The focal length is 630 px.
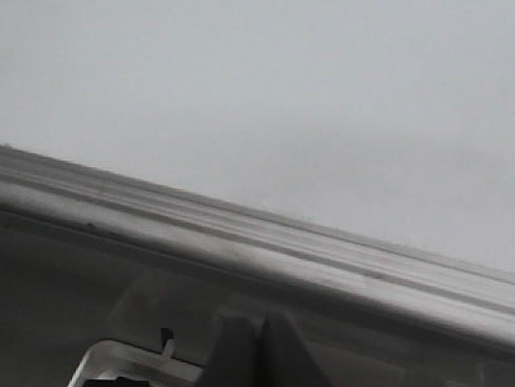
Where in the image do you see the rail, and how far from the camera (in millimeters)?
(236,236), 211 millimeters

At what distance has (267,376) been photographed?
9.2cm

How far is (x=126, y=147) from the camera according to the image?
0.718ft

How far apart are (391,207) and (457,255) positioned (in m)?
0.025

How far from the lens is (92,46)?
222 mm

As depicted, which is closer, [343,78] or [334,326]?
[343,78]

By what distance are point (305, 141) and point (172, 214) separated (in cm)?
5.2

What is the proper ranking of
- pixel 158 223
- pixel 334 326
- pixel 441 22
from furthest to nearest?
1. pixel 334 326
2. pixel 158 223
3. pixel 441 22

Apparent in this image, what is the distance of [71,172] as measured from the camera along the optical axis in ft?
0.728

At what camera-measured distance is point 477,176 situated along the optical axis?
19.6 centimetres

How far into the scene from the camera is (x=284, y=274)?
21.7 cm

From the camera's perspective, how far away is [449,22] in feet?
0.645

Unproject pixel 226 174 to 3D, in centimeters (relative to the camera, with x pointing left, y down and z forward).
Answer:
(1.0, -0.7, 21.2)

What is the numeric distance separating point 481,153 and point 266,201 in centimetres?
6.9

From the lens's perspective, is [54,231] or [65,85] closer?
[65,85]

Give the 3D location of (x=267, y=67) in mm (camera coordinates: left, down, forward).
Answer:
(-3, -42, 209)

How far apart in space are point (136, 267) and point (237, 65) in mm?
110

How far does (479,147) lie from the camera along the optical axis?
0.195m
